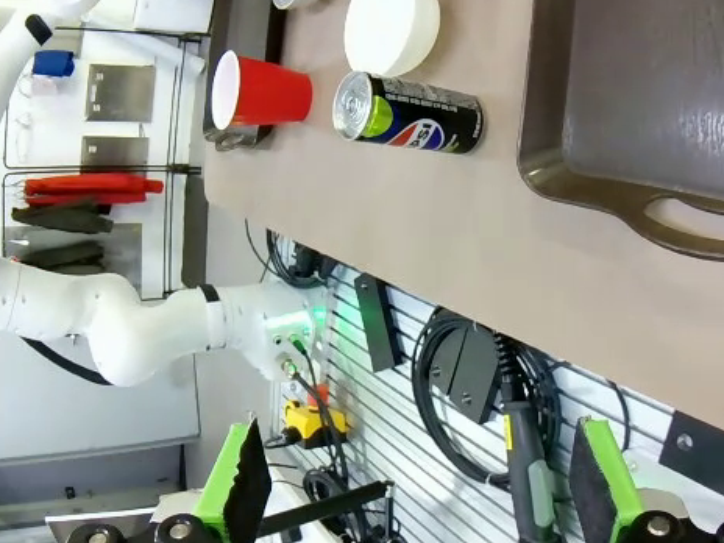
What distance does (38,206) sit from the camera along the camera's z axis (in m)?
3.522

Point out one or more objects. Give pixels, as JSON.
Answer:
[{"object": "slatted panel", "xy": [493, 429]}]

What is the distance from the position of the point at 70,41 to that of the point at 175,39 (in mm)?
783

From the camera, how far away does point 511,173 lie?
42.9 centimetres

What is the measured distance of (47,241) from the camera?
368.2 centimetres

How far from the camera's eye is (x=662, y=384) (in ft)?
1.065

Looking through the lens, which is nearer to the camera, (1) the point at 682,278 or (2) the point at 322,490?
(1) the point at 682,278

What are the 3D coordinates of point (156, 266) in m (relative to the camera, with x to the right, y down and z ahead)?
(-1.566, -0.043, 4.133)

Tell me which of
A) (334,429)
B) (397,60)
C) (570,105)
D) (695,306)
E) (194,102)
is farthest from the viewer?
(194,102)

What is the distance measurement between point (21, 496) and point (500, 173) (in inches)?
194.37

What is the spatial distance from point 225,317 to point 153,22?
345.4 cm

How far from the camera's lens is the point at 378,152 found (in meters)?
0.581

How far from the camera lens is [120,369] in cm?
88.2

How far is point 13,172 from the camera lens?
11.291 feet

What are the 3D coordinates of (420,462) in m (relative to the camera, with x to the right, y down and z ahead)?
(0.082, 0.276, 0.784)

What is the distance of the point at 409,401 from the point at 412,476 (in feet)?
0.381

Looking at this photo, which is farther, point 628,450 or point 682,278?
point 628,450

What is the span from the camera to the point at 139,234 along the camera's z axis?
4.008m
